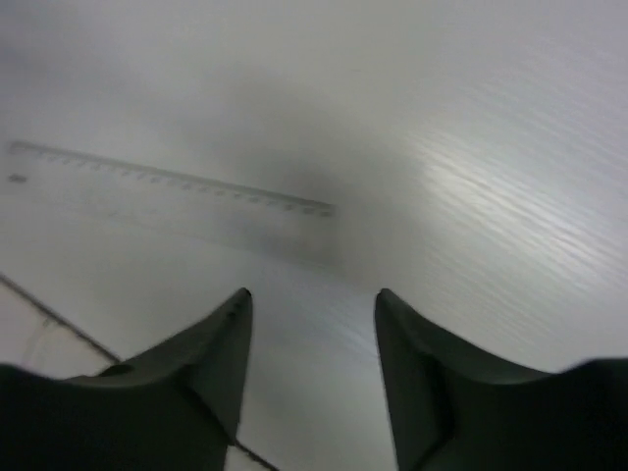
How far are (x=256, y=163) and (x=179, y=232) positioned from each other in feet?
0.198

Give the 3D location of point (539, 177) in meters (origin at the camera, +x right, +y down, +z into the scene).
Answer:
(0.103, -0.028, 0.178)

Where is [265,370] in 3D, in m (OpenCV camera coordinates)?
(-0.030, 0.075, 0.220)

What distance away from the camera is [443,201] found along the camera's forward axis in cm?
18.8

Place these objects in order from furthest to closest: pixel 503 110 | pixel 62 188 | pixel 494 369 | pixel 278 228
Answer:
pixel 62 188
pixel 278 228
pixel 503 110
pixel 494 369

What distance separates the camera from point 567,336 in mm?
185

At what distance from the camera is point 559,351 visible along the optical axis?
0.187 metres

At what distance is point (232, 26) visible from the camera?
0.640ft

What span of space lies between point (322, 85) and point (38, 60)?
167 mm

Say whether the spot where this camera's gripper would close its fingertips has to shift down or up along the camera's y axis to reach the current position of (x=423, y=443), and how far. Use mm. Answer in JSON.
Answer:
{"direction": "down", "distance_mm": 19}

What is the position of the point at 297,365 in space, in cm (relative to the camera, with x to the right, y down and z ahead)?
(-1.2, 7.1, 21.5)

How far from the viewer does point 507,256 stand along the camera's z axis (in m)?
0.186

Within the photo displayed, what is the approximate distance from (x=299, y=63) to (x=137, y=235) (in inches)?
5.21

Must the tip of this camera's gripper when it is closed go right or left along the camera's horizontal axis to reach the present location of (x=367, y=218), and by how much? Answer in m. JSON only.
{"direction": "right", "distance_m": 0.027}

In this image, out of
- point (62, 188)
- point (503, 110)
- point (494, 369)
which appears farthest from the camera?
point (62, 188)

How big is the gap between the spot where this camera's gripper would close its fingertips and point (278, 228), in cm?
6.7

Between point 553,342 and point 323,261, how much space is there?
0.395ft

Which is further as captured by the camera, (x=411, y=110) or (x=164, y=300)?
(x=164, y=300)

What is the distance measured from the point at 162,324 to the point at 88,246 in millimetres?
65

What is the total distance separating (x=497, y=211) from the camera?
0.602ft

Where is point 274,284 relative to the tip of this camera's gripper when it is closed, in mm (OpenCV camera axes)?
(-22, 2, 62)

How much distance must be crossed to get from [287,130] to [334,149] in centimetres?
2.6

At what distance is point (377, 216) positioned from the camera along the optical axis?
7.68 inches

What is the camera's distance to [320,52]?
189mm

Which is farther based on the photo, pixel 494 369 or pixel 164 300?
pixel 164 300

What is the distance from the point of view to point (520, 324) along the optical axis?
0.620 ft

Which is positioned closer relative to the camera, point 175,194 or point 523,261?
point 523,261
